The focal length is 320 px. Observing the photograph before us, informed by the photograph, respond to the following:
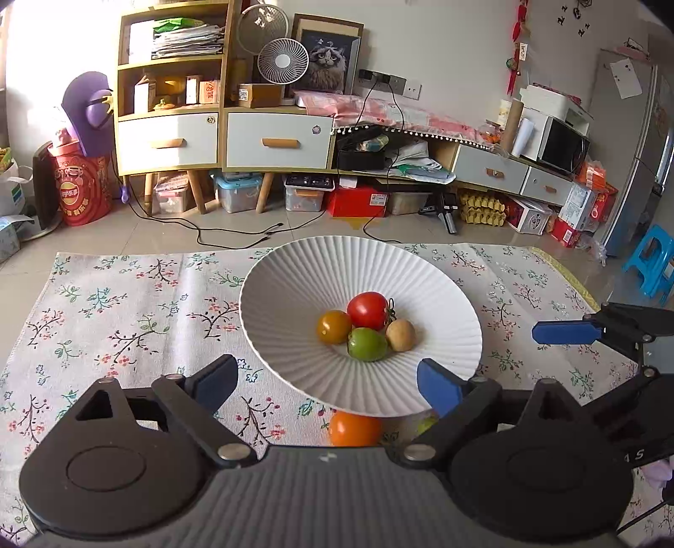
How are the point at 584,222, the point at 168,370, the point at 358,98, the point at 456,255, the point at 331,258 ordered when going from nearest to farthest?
1. the point at 168,370
2. the point at 331,258
3. the point at 456,255
4. the point at 358,98
5. the point at 584,222

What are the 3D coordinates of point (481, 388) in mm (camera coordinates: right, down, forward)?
(49, 32, 88)

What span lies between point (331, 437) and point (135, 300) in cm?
22.9

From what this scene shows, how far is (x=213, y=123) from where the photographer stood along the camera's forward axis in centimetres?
87.6

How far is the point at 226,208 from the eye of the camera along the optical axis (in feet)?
3.74

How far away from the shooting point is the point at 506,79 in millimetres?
1179

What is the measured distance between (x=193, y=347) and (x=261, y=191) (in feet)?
3.19

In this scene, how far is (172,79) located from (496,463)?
1247 mm

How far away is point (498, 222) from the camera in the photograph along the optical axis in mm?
1435

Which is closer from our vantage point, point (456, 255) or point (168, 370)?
point (168, 370)

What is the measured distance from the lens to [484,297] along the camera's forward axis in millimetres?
360

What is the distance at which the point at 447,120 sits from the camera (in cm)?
111.5

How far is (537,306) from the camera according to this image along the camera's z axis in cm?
36.0

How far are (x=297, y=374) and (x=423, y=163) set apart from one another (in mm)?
1170

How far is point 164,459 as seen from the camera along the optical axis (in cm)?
5.2

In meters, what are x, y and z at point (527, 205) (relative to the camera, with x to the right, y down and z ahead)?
(1.061, -0.438, 1.381)

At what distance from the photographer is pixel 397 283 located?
1.046 feet

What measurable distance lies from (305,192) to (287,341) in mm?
999

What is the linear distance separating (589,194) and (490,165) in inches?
30.82

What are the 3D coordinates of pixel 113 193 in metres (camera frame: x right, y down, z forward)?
(-0.901, -0.400, 1.057)

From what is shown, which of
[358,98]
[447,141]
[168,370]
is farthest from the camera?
[447,141]

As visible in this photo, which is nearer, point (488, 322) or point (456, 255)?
point (488, 322)

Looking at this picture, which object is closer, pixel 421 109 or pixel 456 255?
pixel 456 255
